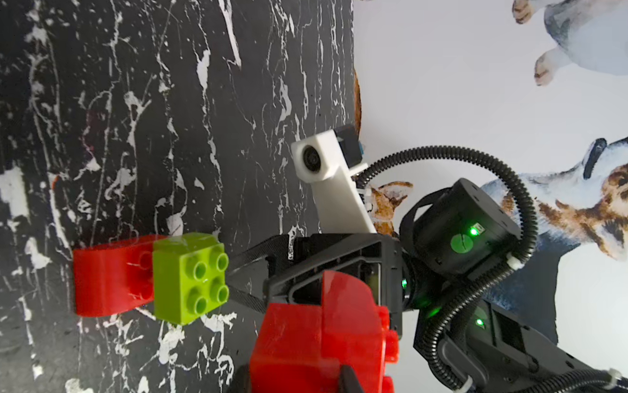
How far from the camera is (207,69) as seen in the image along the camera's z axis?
23.1cm

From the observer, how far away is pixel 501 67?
0.543m

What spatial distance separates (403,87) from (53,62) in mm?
556

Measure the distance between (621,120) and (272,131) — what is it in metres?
0.517

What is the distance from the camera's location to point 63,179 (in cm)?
14.5

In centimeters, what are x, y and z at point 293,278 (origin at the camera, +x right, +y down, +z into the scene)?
(-1.2, 4.1, 17.3)

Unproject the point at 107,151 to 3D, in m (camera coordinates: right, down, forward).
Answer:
(-0.110, -0.022, 0.164)

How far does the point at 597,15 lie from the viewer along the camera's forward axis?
49.0 cm

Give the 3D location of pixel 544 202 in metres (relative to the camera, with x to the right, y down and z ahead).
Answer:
(0.369, 0.010, 0.546)

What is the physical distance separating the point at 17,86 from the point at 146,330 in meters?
0.136

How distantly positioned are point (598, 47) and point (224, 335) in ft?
2.026

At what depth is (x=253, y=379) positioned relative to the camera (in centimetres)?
8.7

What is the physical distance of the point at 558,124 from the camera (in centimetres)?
52.6

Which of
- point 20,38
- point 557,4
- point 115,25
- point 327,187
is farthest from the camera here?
point 557,4

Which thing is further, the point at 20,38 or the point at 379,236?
the point at 379,236

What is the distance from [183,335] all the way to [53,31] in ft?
0.591

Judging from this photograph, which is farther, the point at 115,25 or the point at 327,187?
the point at 327,187

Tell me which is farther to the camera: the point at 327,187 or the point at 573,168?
the point at 573,168

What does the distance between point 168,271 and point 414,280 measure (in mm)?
164

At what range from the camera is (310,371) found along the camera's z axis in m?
0.089

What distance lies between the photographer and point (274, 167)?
1.057 feet

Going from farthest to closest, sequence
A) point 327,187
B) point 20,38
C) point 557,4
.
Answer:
1. point 557,4
2. point 327,187
3. point 20,38

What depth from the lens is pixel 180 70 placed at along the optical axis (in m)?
0.208
